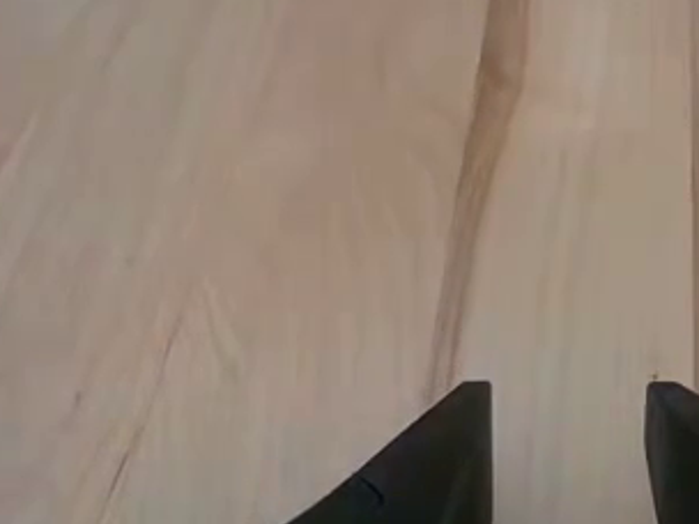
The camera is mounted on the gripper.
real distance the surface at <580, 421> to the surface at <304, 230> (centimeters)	6.5
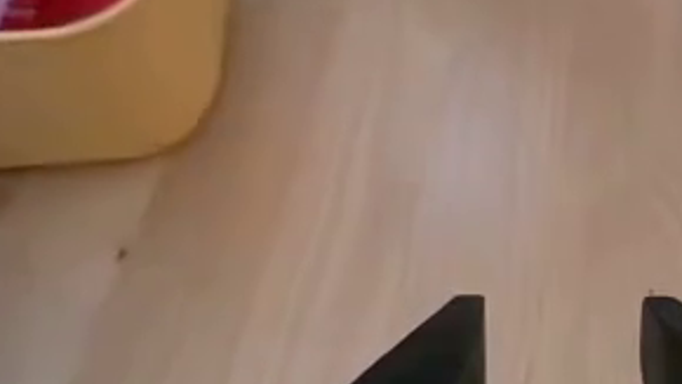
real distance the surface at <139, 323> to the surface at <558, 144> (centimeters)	15.2
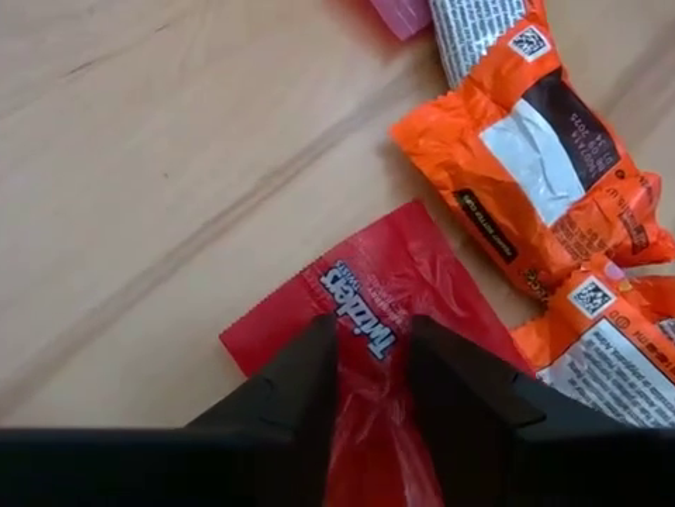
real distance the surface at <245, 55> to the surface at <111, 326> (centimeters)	6.1
